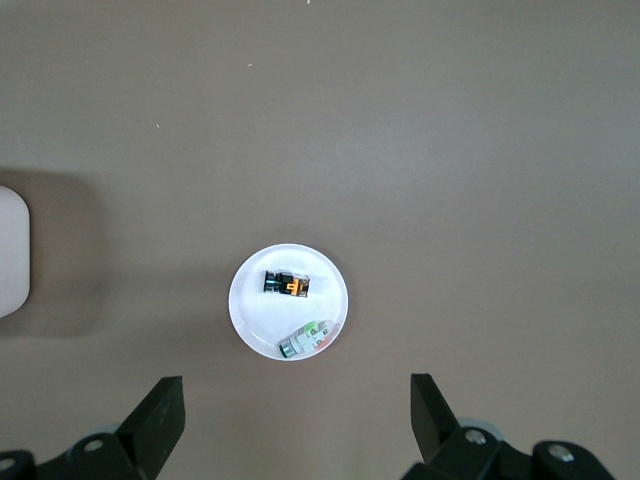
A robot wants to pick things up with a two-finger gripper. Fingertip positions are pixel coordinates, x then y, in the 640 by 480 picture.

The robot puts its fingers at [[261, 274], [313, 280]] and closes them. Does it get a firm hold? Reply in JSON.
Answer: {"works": true}

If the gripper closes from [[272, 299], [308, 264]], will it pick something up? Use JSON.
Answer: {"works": true}

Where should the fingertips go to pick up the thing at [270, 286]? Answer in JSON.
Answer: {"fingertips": [[284, 297], [289, 266]]}

